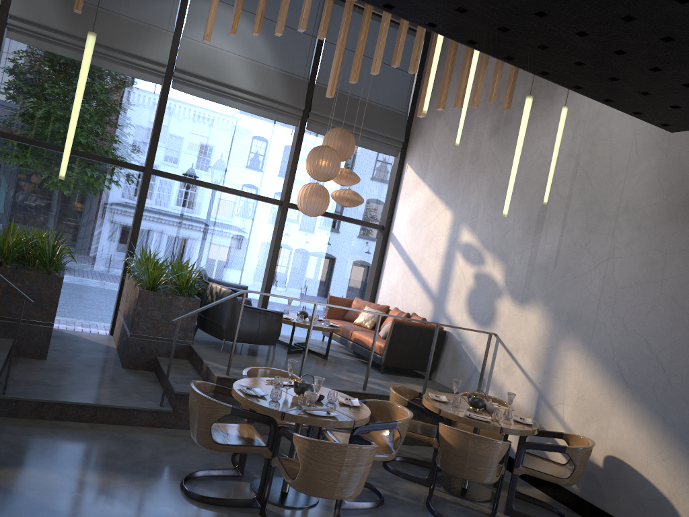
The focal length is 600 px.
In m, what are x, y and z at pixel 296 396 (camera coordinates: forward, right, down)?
(4.67, -0.38, 1.08)

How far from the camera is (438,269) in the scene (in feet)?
27.8

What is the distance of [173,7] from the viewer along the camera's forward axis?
8302mm

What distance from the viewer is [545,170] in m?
6.90

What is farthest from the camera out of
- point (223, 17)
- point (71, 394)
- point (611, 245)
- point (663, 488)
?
point (223, 17)

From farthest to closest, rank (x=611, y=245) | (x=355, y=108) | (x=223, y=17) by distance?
(x=355, y=108), (x=223, y=17), (x=611, y=245)

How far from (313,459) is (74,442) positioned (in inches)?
88.9

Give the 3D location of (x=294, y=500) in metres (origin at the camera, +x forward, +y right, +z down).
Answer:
(4.52, -0.38, 1.83)

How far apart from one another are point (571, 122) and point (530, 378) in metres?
2.88

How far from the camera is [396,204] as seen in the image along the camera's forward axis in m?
9.93

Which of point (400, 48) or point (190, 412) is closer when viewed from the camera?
point (190, 412)

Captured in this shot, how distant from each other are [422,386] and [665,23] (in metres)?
6.88

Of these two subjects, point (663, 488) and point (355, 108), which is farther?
point (355, 108)

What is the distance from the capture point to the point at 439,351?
7923 mm

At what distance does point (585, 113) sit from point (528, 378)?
116 inches

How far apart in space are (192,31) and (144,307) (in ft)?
13.6

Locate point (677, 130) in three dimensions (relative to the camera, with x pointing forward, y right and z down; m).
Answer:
(1.32, 0.74, -0.28)

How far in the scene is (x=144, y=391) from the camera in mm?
5950

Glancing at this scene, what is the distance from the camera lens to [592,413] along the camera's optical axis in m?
5.69

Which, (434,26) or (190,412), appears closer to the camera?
(434,26)

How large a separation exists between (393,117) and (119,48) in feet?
14.0

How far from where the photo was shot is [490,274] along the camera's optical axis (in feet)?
24.4

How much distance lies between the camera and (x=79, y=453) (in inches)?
180
